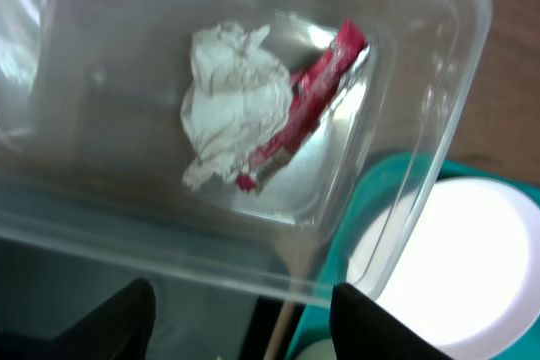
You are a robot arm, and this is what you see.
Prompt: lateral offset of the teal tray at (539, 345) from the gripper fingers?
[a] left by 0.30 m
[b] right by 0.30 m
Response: b

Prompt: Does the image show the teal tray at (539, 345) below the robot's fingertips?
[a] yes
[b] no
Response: a

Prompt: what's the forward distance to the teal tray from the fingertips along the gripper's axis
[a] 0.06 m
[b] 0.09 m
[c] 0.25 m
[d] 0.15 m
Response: d

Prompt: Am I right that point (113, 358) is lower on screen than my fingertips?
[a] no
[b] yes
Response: b

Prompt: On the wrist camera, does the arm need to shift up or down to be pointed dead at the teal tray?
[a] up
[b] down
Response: b

